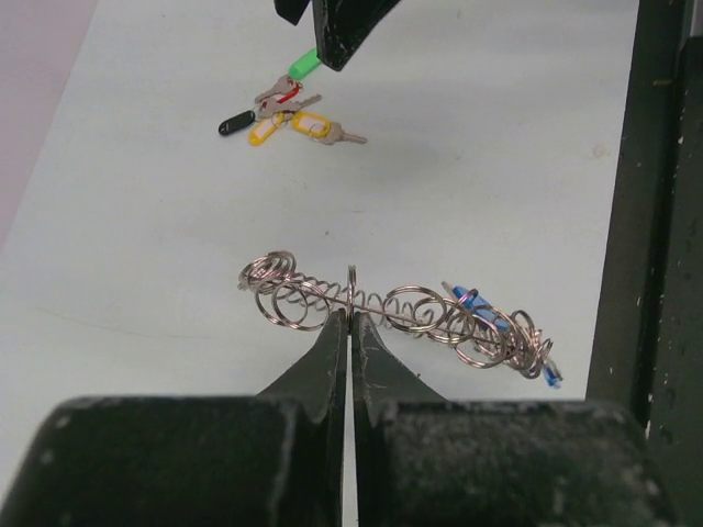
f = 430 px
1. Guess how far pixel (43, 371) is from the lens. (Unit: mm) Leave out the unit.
495
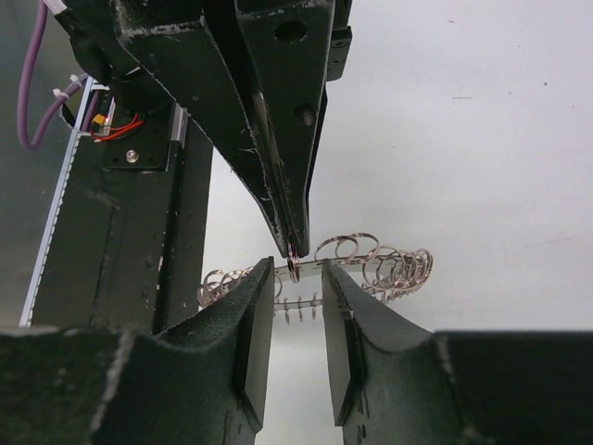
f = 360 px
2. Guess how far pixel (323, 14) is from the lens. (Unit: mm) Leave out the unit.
87
